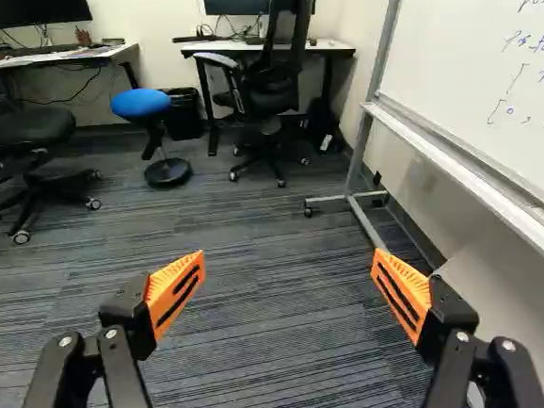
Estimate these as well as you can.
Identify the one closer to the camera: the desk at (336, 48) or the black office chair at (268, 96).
black office chair

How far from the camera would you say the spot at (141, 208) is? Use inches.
58.9

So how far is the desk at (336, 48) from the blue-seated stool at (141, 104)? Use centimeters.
138.4

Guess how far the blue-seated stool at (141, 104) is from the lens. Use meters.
1.268

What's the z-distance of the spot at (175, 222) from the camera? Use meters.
1.392

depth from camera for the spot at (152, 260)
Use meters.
1.188

